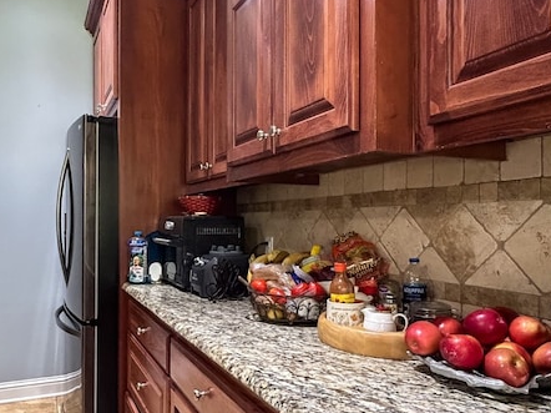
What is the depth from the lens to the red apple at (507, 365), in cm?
79.4
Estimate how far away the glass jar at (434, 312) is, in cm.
109.9
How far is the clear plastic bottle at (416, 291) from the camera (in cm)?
118.6
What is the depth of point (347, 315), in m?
1.061
